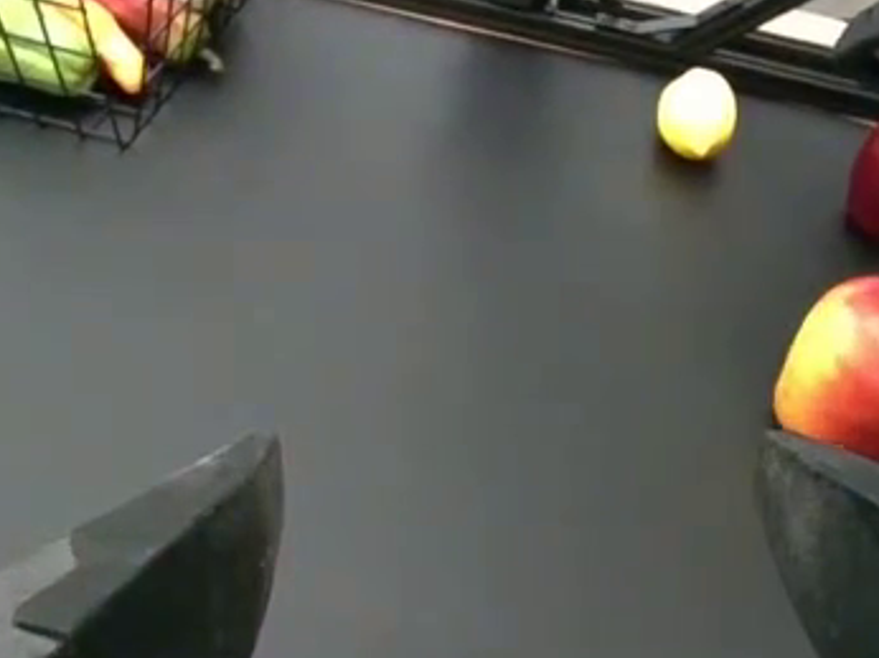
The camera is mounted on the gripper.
1. Does the lemon located at [699, 100] have a width larger than 0.04 m?
Yep
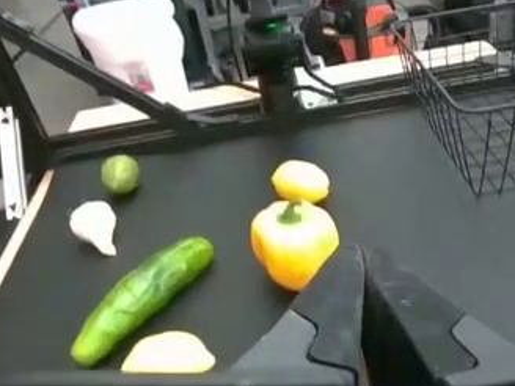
2. Does the green cucumber located at [151, 284] have a width larger than 0.097 m?
Nope
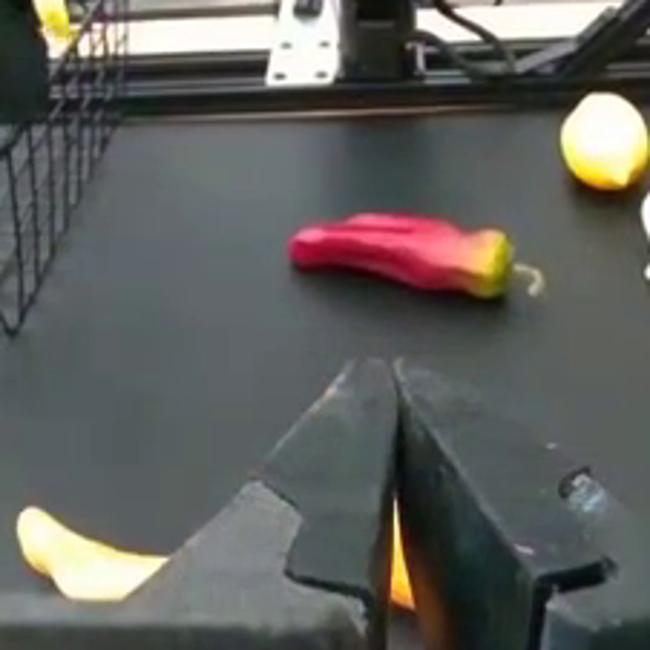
3. Does the small lemon located at [602, 130] have a width larger than 0.1 m?
Nope
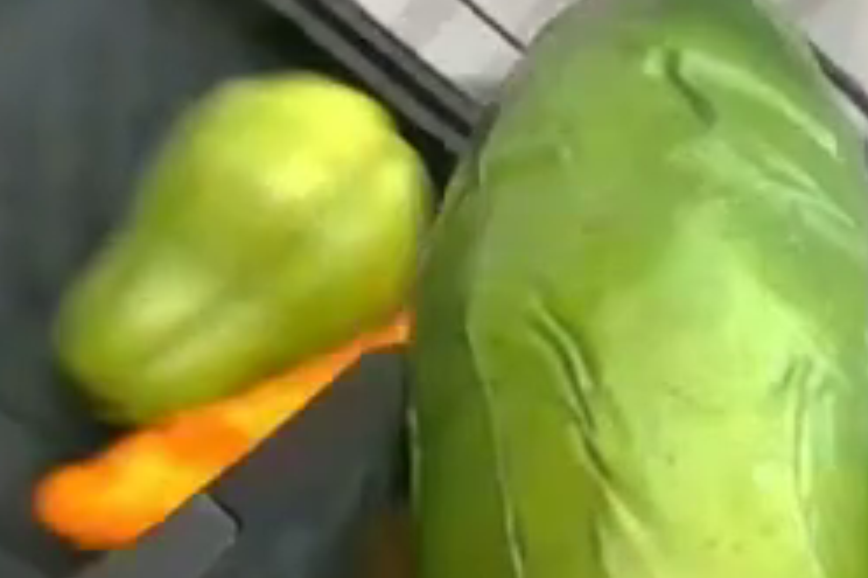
4. Does the green pepper located at [243, 274] have a width larger than 0.1 m?
Nope
